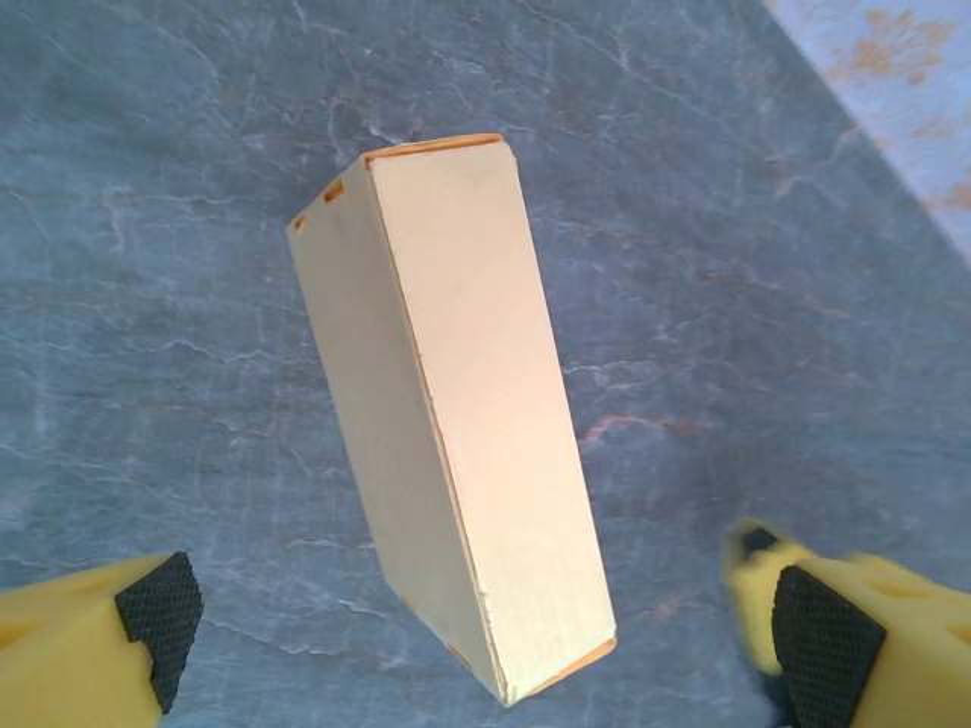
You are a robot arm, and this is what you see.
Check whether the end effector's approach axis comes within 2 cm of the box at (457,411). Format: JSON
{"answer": true}
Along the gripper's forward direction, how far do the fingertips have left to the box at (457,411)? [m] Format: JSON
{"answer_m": 0.062}
